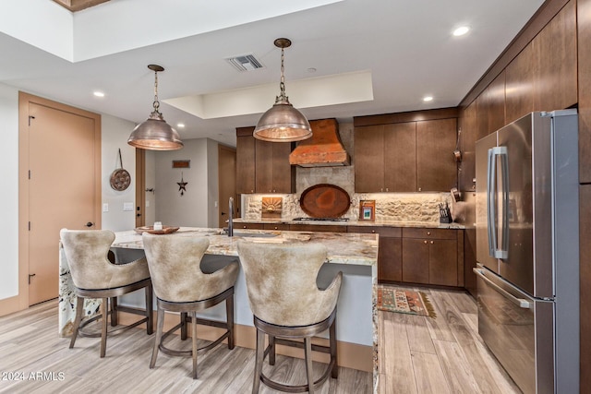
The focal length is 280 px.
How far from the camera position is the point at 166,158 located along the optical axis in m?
6.13

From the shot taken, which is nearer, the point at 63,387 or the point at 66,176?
the point at 63,387

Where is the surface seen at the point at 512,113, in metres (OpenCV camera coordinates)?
(1.80, -0.69, 2.33)

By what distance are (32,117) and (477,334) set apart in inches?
216

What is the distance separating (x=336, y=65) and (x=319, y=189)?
2.47 m

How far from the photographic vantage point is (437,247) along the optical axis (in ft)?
12.6

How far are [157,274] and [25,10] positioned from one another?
2.41 metres

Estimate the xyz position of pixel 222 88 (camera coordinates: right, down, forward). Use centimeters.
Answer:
(-88, -130, 336)

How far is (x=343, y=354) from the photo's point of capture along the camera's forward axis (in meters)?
2.15

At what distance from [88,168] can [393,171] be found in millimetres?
4514

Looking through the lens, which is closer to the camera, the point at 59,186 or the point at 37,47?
the point at 37,47

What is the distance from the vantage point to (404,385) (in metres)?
1.95

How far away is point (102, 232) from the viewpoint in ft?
7.24

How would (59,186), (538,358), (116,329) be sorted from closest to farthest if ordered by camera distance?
1. (538,358)
2. (116,329)
3. (59,186)

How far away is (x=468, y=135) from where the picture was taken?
3512 millimetres

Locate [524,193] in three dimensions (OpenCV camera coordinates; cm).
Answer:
(140, -2, 171)

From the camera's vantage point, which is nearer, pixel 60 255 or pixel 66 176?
pixel 60 255

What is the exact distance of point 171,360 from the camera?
2232 mm

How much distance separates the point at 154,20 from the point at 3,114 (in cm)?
236

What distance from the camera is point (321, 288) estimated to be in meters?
2.13

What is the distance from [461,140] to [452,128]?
0.94ft

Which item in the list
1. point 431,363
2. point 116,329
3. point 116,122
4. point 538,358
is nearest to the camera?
point 538,358

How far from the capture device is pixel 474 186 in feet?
10.8
